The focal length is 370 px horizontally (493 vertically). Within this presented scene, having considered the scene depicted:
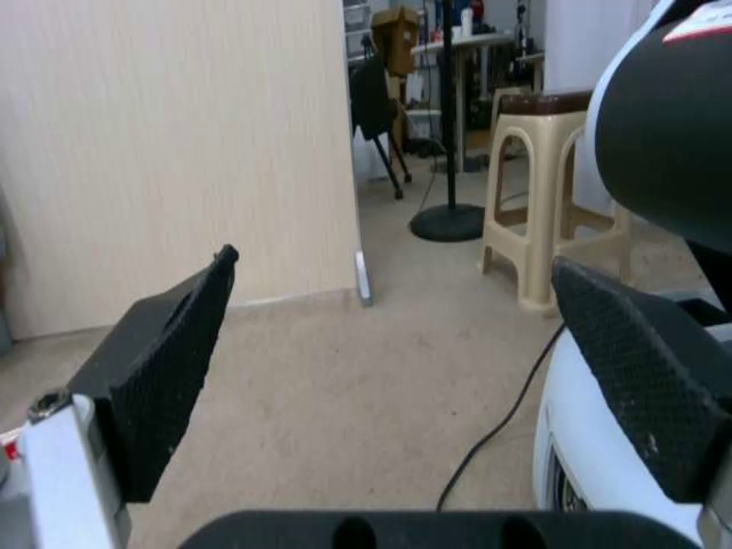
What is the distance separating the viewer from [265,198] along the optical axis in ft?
4.160

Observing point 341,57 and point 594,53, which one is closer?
point 341,57

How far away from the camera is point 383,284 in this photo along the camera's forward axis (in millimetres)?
1397

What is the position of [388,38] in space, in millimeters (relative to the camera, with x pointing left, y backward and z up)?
(-215, -4058, 1965)

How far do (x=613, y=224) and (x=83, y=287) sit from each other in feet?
5.755

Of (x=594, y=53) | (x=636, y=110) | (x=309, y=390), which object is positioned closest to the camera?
(x=636, y=110)

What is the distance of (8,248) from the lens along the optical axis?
3.986 ft

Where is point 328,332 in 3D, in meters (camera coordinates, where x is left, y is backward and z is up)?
(0.125, -1.152, -0.126)

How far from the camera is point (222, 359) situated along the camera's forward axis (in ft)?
3.550

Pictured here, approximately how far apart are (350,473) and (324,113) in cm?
86.5

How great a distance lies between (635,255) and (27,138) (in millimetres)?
2057

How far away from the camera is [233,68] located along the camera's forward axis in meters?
1.164

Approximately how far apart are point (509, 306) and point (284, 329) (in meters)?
0.714

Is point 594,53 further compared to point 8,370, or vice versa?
point 594,53

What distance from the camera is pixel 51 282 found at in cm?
125.5

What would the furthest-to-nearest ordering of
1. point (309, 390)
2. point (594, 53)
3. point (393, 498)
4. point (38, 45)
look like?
point (594, 53) → point (38, 45) → point (309, 390) → point (393, 498)

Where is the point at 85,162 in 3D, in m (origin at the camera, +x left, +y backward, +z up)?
(0.910, -1.179, 0.279)

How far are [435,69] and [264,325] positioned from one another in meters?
3.489

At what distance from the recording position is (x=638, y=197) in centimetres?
34.5

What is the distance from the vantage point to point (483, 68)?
4.645 meters

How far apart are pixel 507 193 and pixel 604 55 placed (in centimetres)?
95.5

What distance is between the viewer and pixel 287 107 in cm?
120.8

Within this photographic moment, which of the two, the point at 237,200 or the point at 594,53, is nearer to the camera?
the point at 237,200
